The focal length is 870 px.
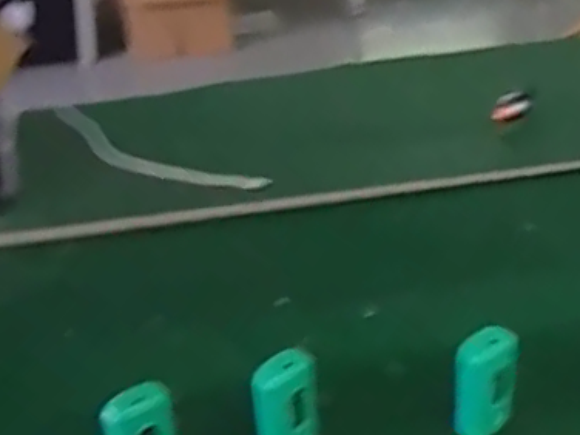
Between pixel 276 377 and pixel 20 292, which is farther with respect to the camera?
pixel 20 292

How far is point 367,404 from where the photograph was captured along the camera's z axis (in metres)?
0.565

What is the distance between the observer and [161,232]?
76.0cm

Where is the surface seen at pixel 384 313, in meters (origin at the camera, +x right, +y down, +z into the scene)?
(0.073, 0.075, 0.666)

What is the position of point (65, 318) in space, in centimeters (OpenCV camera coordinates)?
(-16.5, 7.5, 64.5)

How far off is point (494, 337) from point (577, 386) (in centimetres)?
10.0

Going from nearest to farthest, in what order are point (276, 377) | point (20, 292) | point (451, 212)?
point (276, 377)
point (20, 292)
point (451, 212)

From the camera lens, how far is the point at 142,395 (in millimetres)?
487

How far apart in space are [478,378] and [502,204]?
296 mm

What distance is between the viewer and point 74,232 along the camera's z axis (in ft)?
2.575

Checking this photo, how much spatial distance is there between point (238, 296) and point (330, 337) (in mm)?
79

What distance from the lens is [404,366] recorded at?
0.582m

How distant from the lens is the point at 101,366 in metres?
0.581

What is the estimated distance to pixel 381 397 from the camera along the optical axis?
0.567 meters

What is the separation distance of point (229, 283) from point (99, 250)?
13.8 centimetres

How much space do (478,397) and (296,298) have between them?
19.1cm

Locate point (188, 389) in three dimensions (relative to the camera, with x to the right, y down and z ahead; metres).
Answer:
(-0.066, 0.112, 0.567)

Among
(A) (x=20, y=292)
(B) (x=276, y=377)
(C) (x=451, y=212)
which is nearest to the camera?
(B) (x=276, y=377)

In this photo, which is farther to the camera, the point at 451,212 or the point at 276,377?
the point at 451,212

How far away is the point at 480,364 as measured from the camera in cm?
50.5

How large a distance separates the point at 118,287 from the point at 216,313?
8.7cm

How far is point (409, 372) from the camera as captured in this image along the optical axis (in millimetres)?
578
